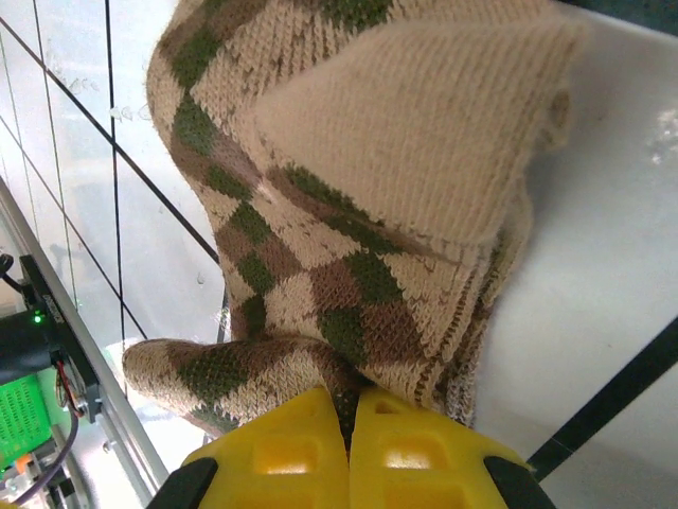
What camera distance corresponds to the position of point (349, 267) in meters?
0.09

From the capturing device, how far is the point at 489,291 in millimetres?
72

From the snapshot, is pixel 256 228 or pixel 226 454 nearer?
pixel 226 454

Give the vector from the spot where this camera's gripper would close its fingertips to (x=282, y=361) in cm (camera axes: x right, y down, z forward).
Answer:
(-1.5, -1.2, 0.0)

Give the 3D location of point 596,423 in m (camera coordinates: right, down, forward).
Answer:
(0.042, 0.027, 0.068)

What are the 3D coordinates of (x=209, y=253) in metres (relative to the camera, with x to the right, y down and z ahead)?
(-0.046, -0.002, 0.150)

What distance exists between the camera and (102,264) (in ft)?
0.85

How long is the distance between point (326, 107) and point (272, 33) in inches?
0.84

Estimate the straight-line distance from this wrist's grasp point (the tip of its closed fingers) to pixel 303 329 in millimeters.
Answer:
21

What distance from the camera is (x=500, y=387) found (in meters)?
0.08

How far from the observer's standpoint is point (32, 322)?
40.2 centimetres

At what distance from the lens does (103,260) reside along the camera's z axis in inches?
10.02

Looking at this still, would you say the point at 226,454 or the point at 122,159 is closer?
the point at 226,454

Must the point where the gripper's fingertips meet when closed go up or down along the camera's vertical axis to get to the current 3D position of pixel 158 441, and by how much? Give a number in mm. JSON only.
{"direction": "down", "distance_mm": 85}

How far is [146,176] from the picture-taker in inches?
6.82

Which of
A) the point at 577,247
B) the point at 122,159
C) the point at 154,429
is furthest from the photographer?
the point at 154,429

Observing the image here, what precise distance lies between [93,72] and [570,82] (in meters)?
0.20

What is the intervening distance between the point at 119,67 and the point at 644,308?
0.19 m

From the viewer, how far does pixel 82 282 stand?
314mm

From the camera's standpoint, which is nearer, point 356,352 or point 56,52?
point 356,352

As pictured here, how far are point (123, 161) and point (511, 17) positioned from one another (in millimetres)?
180

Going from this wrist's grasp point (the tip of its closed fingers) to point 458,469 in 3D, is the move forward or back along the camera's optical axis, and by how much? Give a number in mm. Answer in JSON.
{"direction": "back", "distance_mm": 34}

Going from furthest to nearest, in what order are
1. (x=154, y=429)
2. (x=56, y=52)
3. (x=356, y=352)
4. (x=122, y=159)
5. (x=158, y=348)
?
(x=154, y=429) > (x=56, y=52) > (x=122, y=159) > (x=158, y=348) > (x=356, y=352)

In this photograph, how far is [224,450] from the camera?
6.6cm

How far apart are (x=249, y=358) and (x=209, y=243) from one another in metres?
0.06

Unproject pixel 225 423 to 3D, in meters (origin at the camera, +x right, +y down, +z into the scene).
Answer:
(-0.026, 0.038, 0.097)

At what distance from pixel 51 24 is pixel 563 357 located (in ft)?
0.88
